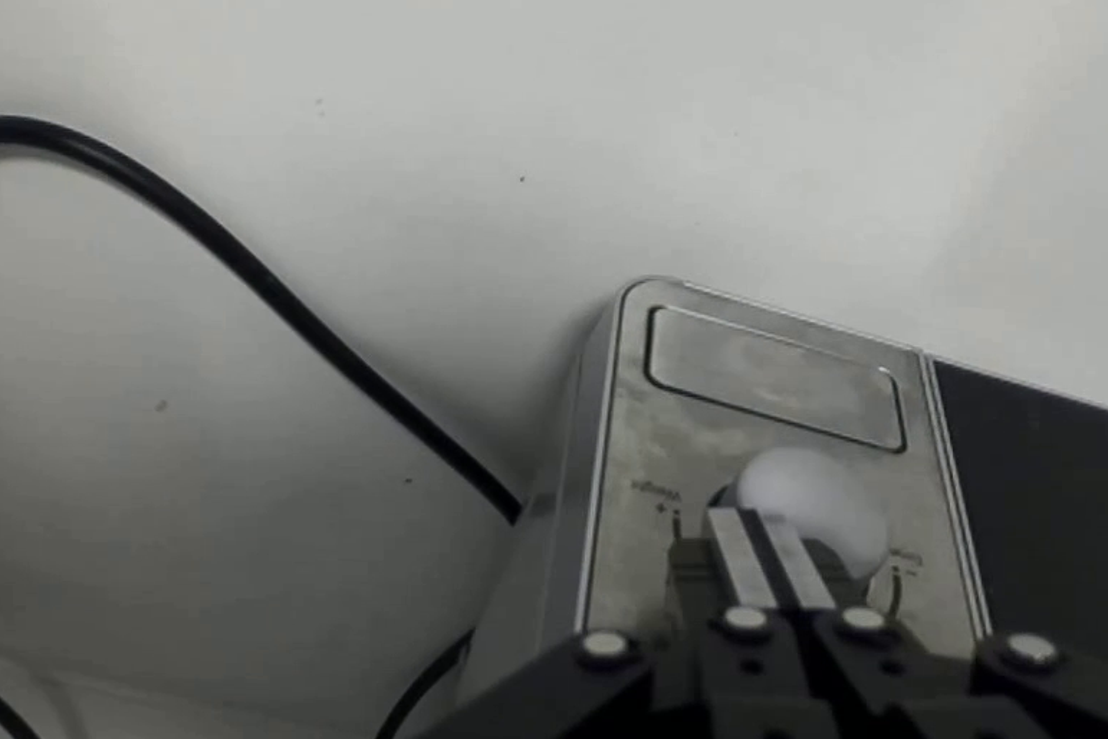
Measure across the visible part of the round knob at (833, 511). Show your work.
Actual size ≈ 2.9 cm
Opposite edges: (751, 461), (888, 545)
Size in pixels = √((888 - 751)² + (545 - 461)²) = 161 px
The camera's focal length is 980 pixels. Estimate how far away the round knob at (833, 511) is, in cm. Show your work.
Depth = focal length · actual size / size in pixels = 980 · 2.9 / 161 = 17.7 cm
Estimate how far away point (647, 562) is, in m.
0.18
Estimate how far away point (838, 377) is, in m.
0.23
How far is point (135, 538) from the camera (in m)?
0.36
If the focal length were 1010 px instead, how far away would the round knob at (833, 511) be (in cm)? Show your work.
Depth = focal length · actual size / size in pixels = 1010 · 2.9 / 161 = 18.2 cm
